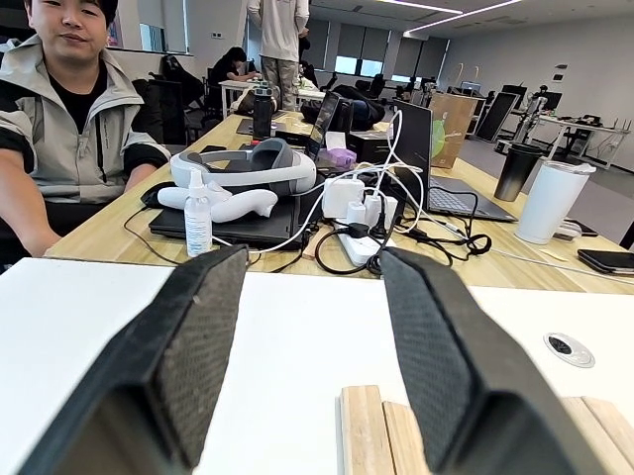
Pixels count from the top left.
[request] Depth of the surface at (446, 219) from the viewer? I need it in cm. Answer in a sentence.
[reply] From the lens, the surface at (446, 219) is about 76.2cm away.
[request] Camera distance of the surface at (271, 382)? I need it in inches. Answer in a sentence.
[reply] The distance from the camera to the surface at (271, 382) is 11.7in.
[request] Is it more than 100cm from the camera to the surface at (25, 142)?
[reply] No.
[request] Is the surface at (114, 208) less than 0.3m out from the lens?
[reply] No.
